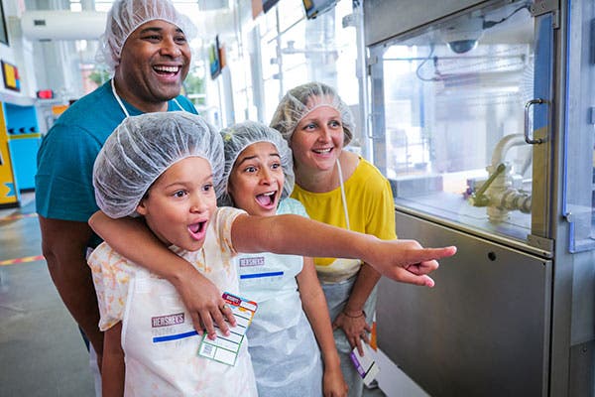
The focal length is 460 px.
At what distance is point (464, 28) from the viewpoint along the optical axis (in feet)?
5.52

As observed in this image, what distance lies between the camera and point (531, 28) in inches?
56.1

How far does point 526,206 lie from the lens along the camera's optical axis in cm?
153

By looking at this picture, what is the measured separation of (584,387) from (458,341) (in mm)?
428

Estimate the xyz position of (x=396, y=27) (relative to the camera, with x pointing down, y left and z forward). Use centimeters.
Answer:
(-69, -40, 186)

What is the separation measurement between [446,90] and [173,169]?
1.43 meters

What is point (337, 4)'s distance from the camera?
2.53 metres

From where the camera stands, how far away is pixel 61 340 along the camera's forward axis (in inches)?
126

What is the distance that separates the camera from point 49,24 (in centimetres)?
747

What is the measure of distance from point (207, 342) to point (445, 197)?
1414mm

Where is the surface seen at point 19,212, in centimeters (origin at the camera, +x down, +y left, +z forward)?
(24, 464, 768)

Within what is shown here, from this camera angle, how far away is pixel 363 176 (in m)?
1.41

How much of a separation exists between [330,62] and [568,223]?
258cm

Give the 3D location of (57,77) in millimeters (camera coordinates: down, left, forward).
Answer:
(-3130, 6248, 11961)

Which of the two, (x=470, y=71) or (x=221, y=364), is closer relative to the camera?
(x=221, y=364)

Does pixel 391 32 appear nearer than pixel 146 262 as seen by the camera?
No

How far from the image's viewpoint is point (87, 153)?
117cm

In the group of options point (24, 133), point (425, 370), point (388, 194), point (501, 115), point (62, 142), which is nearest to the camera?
point (62, 142)

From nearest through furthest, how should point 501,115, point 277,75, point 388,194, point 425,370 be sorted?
point 388,194 < point 501,115 < point 425,370 < point 277,75

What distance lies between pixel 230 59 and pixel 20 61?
4834 mm

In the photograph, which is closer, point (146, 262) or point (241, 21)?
point (146, 262)

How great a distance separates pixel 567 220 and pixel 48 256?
1.47m

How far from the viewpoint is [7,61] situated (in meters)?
8.45
